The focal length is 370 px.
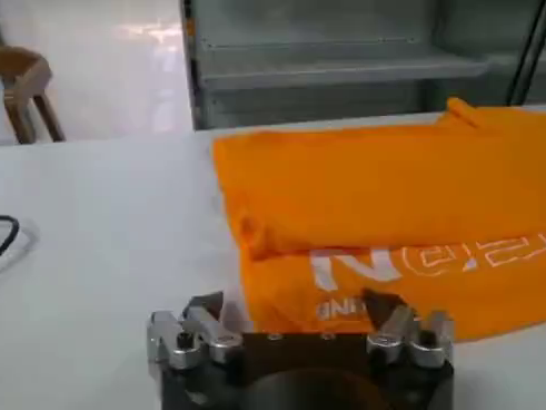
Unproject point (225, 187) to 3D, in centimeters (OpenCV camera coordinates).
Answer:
(-4.6, -1.6, 35.2)

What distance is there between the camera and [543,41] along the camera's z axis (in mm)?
1030

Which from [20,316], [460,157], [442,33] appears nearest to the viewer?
[20,316]

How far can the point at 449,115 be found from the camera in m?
0.53

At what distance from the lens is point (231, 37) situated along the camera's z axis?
1.29 meters

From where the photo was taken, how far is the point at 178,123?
159.9cm

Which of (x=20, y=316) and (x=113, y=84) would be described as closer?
(x=20, y=316)

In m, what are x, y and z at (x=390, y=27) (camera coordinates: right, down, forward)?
(0.442, -0.666, 1.379)

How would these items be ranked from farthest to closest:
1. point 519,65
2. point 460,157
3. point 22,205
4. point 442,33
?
point 442,33, point 519,65, point 460,157, point 22,205

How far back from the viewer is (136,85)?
58.82 inches

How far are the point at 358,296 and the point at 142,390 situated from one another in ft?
0.45

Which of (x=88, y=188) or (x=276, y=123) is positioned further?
(x=276, y=123)

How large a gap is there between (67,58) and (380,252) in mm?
1552

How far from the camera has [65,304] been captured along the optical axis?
0.765 feet

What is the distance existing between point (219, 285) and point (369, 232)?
12.6cm

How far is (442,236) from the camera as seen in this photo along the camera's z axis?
289 mm

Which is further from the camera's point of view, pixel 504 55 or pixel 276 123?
pixel 276 123

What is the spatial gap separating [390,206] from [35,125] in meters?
1.61

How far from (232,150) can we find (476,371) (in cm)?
31.8

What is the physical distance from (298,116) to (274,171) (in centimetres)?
110.7

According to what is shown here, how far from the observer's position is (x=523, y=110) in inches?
21.69

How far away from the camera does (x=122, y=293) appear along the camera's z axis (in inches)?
9.52

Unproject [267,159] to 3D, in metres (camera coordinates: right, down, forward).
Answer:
(-0.006, -0.050, 0.408)
